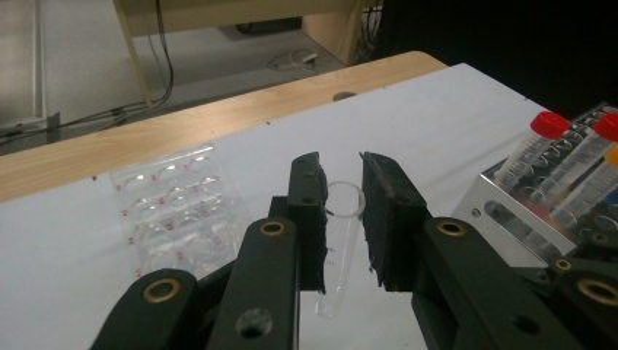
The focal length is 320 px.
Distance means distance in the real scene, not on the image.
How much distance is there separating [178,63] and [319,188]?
2.01m

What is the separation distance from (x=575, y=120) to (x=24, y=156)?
611 millimetres

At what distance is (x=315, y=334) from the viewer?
235 millimetres

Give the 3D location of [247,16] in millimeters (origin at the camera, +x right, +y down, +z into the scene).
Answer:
(-287, -733, 1460)

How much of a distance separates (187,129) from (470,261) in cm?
41.0

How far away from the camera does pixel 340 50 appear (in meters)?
1.91

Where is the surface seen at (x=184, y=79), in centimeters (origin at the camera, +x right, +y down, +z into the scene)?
(-67.7, -52.0, 171.4)

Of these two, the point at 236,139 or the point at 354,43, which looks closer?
the point at 236,139

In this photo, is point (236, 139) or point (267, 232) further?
point (236, 139)

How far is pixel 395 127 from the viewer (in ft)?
1.38

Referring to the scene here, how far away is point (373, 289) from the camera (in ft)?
0.86

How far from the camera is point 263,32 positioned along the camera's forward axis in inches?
87.09

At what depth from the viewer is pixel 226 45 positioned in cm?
203.0

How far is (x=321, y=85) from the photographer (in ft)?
1.70

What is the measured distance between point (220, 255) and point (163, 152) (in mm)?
234

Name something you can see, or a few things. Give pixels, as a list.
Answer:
- clear tube (338, 248)

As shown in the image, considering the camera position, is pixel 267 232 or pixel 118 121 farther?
pixel 118 121

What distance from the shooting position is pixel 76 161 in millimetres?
361
